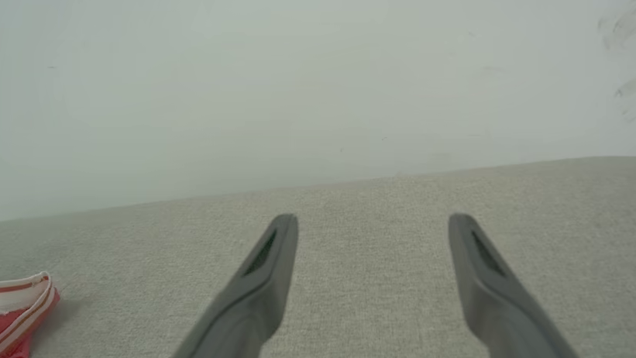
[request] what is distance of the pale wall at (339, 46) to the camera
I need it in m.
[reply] 0.550 m
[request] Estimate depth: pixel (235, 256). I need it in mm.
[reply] 345 mm
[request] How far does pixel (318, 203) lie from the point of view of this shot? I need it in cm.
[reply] 41.1 cm
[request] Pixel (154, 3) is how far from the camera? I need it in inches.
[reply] 22.2 in
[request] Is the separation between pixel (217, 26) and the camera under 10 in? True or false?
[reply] False
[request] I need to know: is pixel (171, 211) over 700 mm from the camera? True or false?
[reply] False
